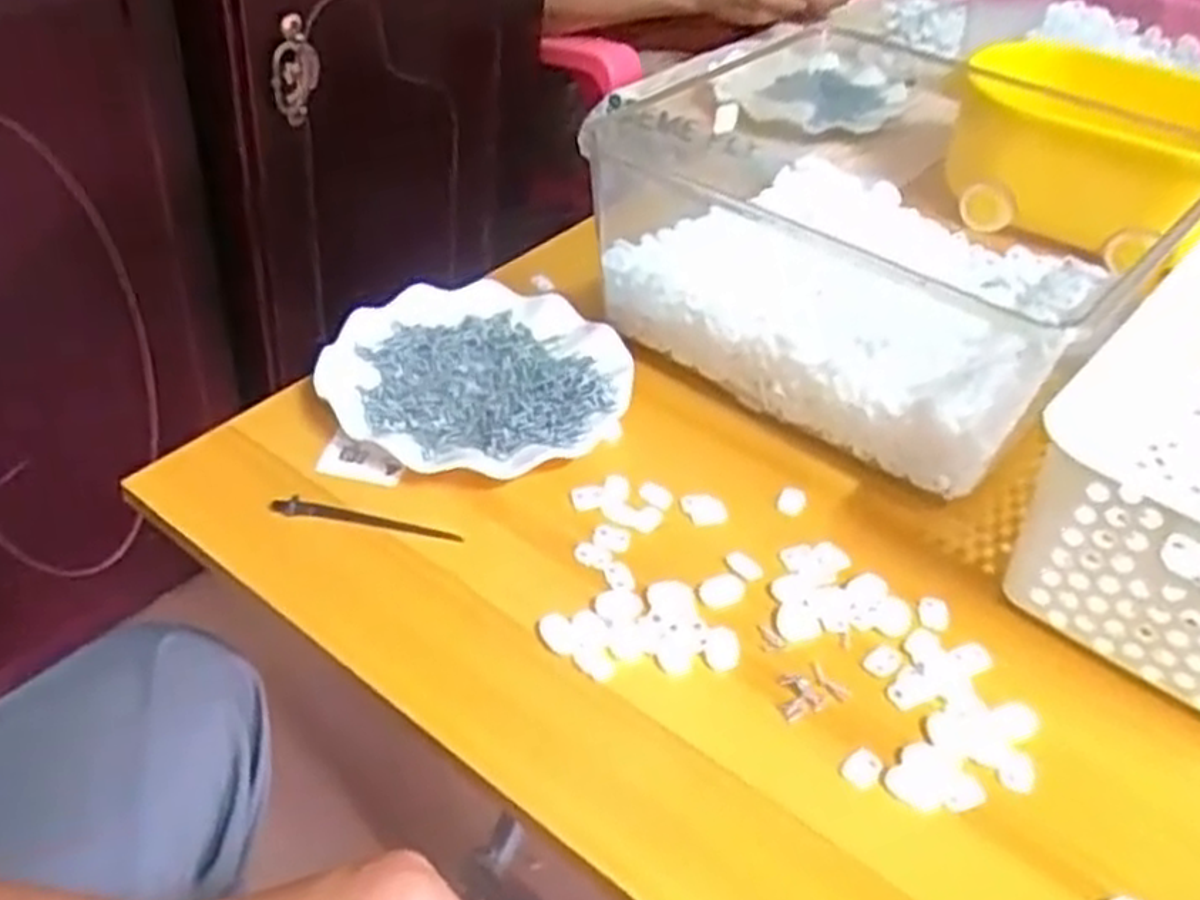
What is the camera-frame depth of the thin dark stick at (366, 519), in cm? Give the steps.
Edge pixels: (269, 506), (459, 535)
Real span parallel to the image plane ~ 10.5 cm
Span in the image = sqrt((459 - 269)**2 + (535 - 506)**2) = 192 px
Focal length ~ 1040 px
Depth = focal length * real span / span in the image = 1040 * 10.5 / 192 = 56.9 cm
